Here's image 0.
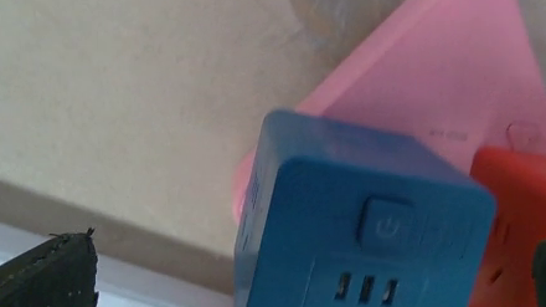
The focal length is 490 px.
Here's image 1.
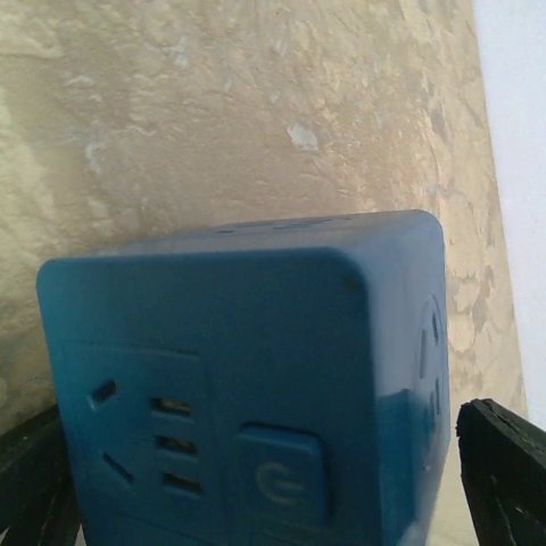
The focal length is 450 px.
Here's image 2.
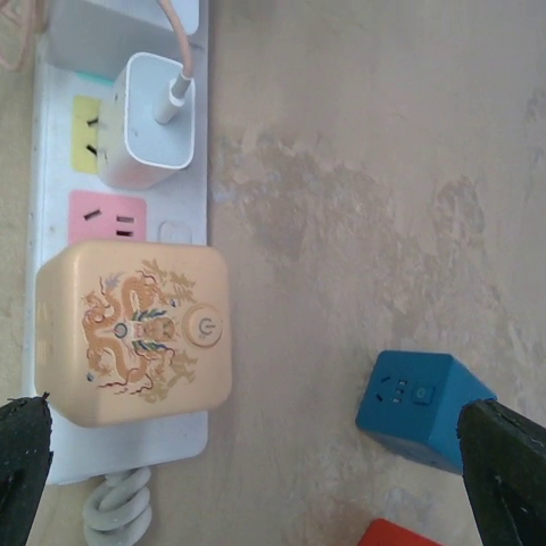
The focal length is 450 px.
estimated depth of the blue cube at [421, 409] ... 271 millimetres
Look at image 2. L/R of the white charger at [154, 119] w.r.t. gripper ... left
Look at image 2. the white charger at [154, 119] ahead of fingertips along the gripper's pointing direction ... 104 millimetres
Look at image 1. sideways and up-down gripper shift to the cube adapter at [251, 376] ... left by 3 millimetres and up by 33 millimetres
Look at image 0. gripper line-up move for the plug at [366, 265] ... right by 13 millimetres and down by 22 millimetres
